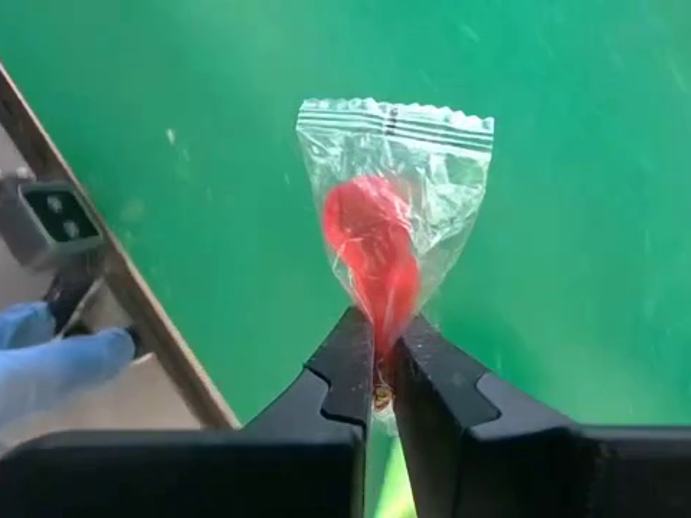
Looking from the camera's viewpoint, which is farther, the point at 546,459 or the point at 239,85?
the point at 239,85

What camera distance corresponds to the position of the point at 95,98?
0.296 m

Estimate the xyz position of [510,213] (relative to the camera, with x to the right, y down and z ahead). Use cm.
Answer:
(9.9, -2.7, 28.2)

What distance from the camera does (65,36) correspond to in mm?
293

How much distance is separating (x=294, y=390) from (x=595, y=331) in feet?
0.890

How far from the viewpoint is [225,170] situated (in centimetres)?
29.4

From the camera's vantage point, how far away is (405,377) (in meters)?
0.088

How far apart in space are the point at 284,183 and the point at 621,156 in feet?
0.660

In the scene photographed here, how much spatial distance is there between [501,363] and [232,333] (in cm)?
17.3

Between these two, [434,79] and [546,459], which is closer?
[546,459]

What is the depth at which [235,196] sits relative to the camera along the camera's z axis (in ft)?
0.970

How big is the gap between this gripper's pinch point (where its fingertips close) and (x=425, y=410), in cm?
3.5

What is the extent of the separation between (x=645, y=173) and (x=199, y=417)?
12.63 inches

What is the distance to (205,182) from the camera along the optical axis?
0.296 meters

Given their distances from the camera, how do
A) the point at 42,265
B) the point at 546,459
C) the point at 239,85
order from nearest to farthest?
1. the point at 546,459
2. the point at 42,265
3. the point at 239,85

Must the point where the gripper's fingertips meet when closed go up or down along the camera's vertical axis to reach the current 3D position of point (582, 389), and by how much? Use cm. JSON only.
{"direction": "down", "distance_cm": 6.3}

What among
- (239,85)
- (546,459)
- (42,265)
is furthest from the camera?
(239,85)

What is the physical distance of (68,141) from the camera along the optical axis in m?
0.301

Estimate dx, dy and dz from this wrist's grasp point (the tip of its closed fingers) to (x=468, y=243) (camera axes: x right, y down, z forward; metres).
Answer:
(0.064, -0.027, 0.177)

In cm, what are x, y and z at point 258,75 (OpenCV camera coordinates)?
(-5.3, -11.2, 28.5)

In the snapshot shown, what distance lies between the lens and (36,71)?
11.72 inches

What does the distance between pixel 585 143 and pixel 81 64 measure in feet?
1.030

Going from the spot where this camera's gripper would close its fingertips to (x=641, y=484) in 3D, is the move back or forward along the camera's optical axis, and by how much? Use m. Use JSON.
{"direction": "back", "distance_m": 0.073}

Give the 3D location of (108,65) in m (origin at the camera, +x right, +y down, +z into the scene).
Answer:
(-0.149, -0.122, 0.293)

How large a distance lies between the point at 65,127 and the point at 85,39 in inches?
2.23

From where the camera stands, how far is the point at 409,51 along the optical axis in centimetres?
27.5

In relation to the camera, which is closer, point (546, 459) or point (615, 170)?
point (546, 459)
